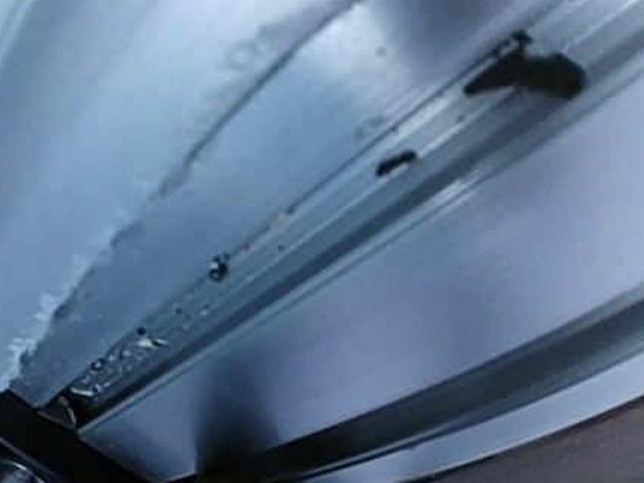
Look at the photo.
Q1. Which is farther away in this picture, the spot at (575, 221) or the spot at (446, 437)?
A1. the spot at (446, 437)

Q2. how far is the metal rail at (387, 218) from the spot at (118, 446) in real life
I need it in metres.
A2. roughly 0.072 m

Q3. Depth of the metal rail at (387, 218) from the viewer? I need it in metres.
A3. roughly 0.044 m

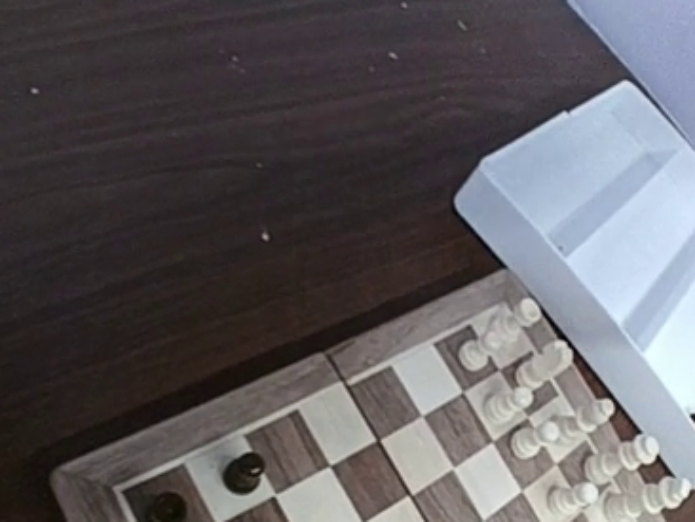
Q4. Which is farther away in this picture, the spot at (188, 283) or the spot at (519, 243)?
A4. the spot at (519, 243)

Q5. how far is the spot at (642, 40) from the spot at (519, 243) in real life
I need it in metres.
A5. roughly 0.467 m

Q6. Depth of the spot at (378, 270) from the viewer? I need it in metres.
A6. roughly 0.383 m

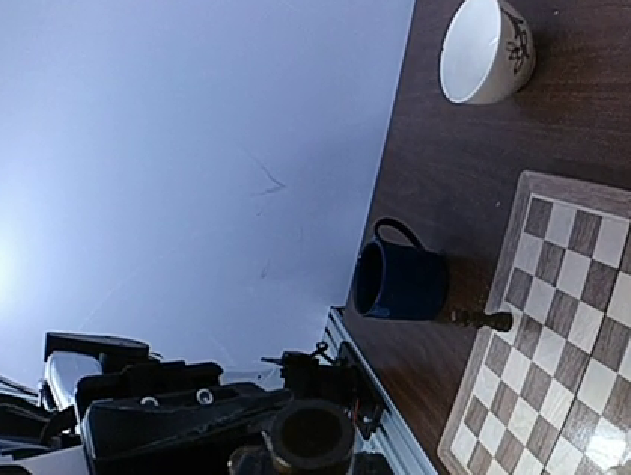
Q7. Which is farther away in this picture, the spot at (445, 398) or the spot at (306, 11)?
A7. the spot at (306, 11)

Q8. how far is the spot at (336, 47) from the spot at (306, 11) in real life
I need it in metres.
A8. roughly 0.081 m

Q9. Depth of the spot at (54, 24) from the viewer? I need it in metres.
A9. roughly 0.726 m

